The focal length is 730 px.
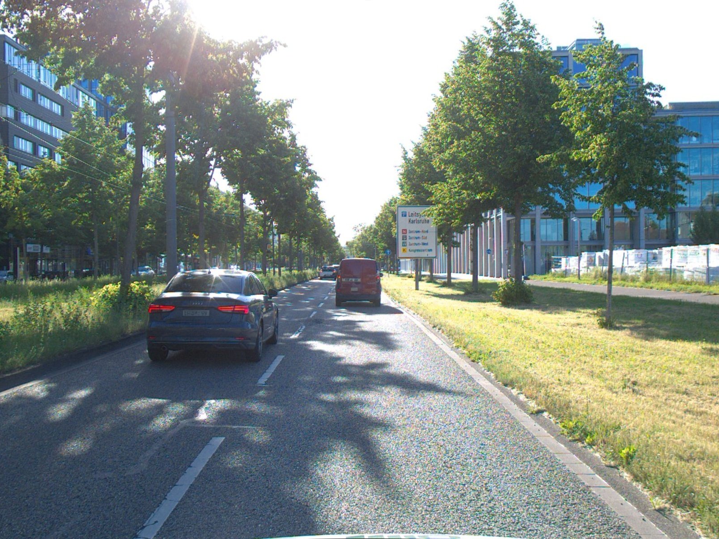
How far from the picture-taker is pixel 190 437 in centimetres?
648

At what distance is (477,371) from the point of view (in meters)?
10.4

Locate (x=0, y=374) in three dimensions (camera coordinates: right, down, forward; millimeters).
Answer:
(-4378, 1221, 8899)

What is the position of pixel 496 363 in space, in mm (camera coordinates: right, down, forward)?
(1935, 1253, 10202)

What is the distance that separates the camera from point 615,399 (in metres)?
7.67

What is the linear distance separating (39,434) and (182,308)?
3.65 m

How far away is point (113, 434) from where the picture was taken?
652cm

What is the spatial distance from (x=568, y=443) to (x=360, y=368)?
4732 millimetres

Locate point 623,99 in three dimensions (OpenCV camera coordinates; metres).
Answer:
(6.61, -4.06, 18.07)

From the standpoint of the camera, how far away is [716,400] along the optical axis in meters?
7.85

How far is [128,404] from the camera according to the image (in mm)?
7842

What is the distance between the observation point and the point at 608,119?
57.4 feet

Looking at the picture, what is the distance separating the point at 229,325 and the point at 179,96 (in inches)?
433

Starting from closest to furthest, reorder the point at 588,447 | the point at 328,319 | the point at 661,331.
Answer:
1. the point at 588,447
2. the point at 661,331
3. the point at 328,319

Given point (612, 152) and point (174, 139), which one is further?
point (174, 139)

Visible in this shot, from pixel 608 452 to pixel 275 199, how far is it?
43786 millimetres

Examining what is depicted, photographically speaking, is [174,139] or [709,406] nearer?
[709,406]

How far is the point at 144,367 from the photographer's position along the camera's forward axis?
35.0 ft

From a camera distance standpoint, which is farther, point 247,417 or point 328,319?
point 328,319

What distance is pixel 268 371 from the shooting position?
10284 mm

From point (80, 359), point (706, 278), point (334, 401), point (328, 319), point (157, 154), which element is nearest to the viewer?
point (334, 401)

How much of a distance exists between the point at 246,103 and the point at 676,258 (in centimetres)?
2678

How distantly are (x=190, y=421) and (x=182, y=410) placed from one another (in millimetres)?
705
